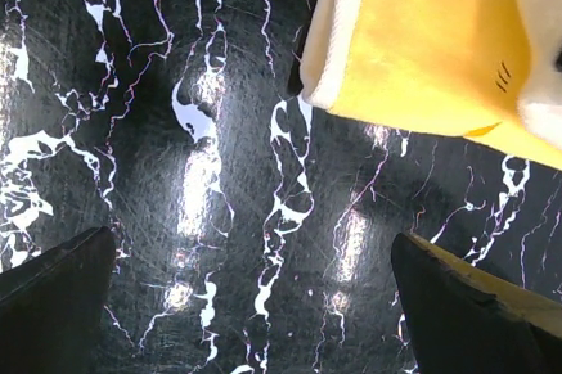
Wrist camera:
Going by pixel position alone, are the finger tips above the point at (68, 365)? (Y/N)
Y.

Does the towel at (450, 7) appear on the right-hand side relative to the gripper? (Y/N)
Y.

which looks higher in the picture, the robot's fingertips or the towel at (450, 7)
The towel at (450, 7).

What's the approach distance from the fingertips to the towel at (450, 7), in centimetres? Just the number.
16.5

